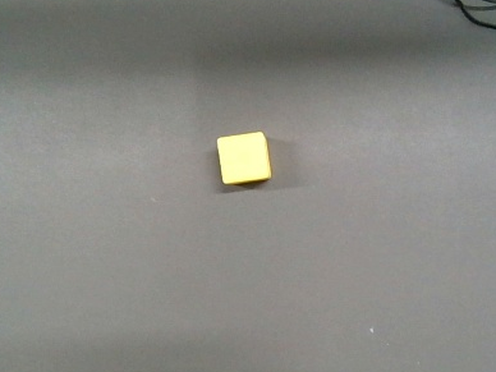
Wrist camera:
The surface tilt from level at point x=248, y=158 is 3 deg.
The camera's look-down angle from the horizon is 84 deg.
